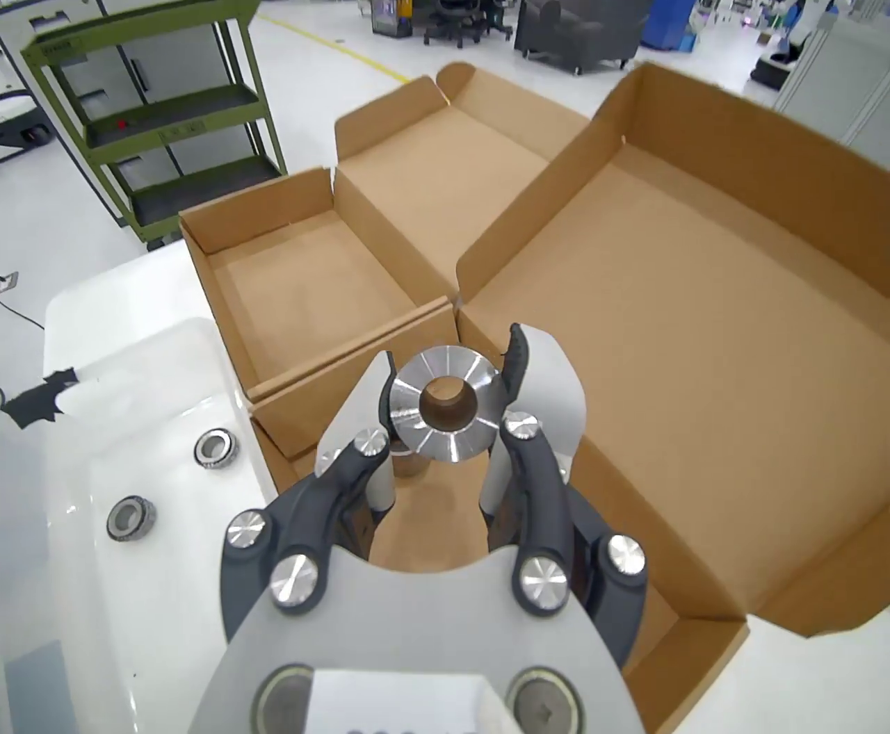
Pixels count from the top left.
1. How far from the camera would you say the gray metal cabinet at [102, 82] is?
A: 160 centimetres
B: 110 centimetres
B
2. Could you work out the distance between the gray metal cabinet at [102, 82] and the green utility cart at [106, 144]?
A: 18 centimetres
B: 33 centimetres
B
